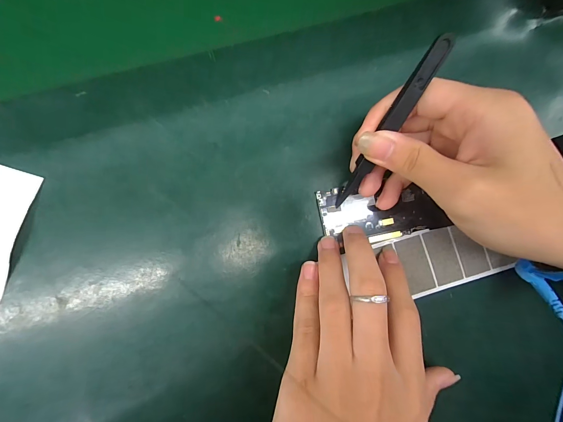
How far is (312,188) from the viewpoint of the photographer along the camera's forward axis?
208 millimetres

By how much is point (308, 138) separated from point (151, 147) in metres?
0.116

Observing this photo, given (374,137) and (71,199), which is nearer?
(374,137)

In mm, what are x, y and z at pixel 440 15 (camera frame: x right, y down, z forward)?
(122, -149, 215)

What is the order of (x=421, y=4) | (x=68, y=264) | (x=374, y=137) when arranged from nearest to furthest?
(x=374, y=137) < (x=68, y=264) < (x=421, y=4)

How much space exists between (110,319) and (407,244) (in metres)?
0.219

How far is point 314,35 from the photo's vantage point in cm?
21.1

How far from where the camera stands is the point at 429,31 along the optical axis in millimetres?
211

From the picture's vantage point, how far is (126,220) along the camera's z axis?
20.5 centimetres

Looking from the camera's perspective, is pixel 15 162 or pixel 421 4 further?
pixel 421 4

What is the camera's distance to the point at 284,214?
8.18 inches

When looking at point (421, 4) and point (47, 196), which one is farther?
point (421, 4)

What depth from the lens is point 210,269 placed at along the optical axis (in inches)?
7.94

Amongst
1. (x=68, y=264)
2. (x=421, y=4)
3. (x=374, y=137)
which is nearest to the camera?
(x=374, y=137)

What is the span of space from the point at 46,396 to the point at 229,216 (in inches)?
6.94

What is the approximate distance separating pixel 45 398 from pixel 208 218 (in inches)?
6.54

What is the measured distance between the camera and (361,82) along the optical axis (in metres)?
0.213

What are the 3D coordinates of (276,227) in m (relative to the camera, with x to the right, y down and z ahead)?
(-0.003, 0.012, 0.207)

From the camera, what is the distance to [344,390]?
0.140 meters

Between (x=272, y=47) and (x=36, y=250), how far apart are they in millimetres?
223

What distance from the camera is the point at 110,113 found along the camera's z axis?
0.204m

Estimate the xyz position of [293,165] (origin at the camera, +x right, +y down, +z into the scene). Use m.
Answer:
(0.009, -0.034, 0.209)

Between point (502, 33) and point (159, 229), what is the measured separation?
0.301m
